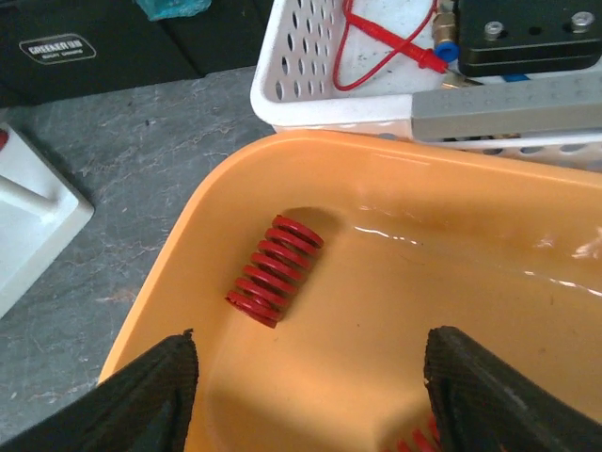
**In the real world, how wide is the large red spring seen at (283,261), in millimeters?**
28 millimetres

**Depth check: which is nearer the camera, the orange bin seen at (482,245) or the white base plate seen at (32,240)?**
The orange bin

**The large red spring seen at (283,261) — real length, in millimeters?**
50 millimetres

